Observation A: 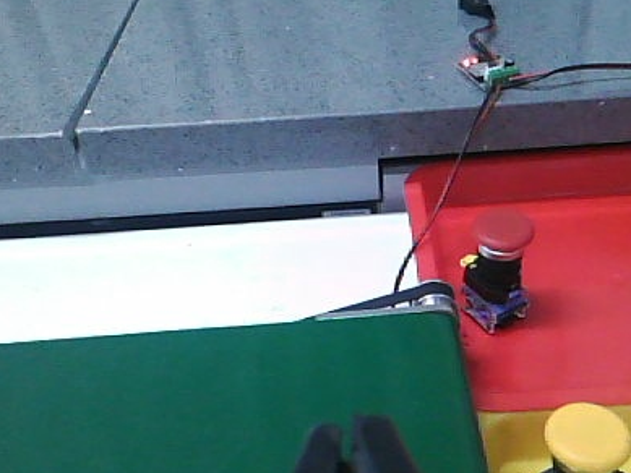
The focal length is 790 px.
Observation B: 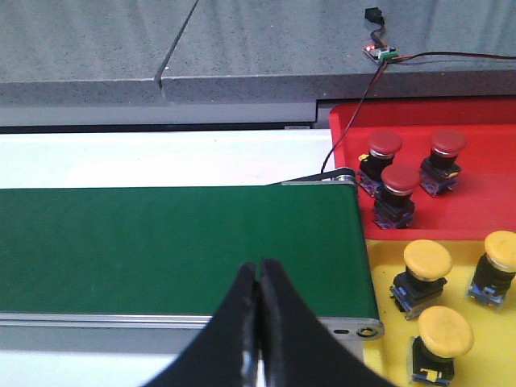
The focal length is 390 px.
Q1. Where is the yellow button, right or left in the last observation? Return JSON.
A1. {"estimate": "right"}

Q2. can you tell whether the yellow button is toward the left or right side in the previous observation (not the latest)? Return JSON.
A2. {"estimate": "right"}

